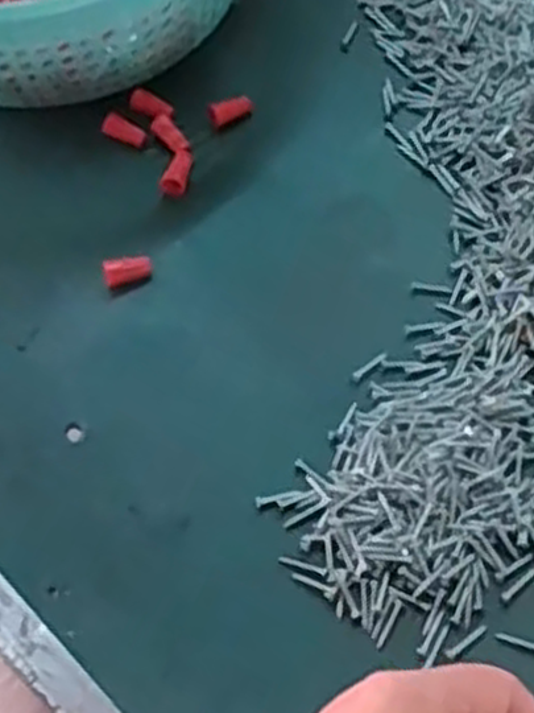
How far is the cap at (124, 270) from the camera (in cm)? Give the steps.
Endpoints: (102, 276), (153, 268)
Real span ≈ 2.5 cm
Apparent span = √((153 − 102)² + (276 − 268)²) = 52 px
Focal length ≈ 1000 px
Distance from the camera = focal length × real span / apparent span = 1000 × 2.5 / 52 = 48.1 cm
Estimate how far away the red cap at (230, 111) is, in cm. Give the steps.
Endpoints: (209, 118), (253, 105)
Real span ≈ 2.4 cm
Apparent span = √((253 − 209)² + (118 − 105)²) = 46 px
Distance from the camera = focal length × real span / apparent span = 1000 × 2.4 / 46 = 52.2 cm
